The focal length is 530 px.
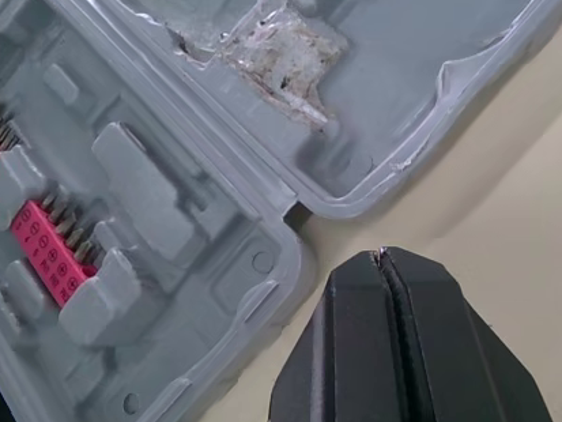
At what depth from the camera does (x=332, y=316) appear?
0.236 feet

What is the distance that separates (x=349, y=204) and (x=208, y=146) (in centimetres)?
5.8

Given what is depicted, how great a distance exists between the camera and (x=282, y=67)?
19.3 centimetres

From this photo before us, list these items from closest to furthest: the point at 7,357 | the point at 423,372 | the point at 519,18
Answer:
the point at 423,372
the point at 519,18
the point at 7,357

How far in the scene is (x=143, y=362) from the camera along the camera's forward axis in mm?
192

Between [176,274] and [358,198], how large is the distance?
0.242 ft

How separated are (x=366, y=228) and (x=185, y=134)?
7.2 centimetres

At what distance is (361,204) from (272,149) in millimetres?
41

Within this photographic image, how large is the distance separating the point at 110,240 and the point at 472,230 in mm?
132

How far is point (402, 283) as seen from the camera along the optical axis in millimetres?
77

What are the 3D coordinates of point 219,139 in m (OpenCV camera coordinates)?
(-0.021, -0.025, 0.188)

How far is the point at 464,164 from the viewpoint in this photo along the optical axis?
16.3cm

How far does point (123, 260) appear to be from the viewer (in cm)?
19.6

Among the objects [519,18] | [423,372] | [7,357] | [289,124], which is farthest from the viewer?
[7,357]

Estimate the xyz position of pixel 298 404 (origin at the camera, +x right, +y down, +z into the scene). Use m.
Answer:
(0.002, 0.023, 0.063)

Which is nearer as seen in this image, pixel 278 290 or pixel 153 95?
pixel 278 290

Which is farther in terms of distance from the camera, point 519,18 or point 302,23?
point 302,23

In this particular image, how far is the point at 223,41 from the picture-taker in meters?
0.210

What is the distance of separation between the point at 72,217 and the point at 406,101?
0.446 ft

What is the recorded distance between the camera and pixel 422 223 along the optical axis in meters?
0.165

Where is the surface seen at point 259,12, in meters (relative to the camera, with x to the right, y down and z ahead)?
(-0.008, -0.076, 0.205)

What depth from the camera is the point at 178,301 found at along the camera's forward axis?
0.624ft

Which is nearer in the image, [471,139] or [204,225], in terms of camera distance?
[471,139]
